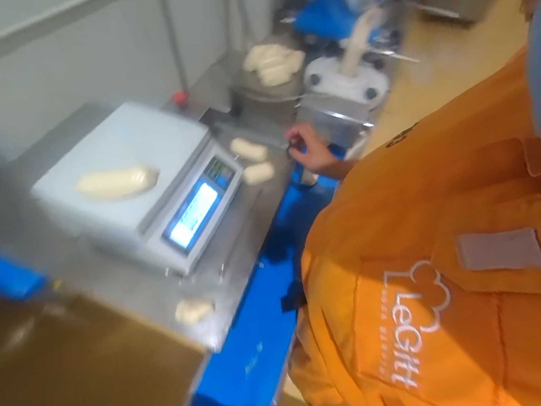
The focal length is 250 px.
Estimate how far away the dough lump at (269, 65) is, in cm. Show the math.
Opposite edges: (242, 64), (302, 64)
Actual span ≈ 19.8 cm
Span in the image = 302 - 242 = 60 px
Distance = focal length · actual span / span in the image = 250 · 19.8 / 60 = 82.5 cm
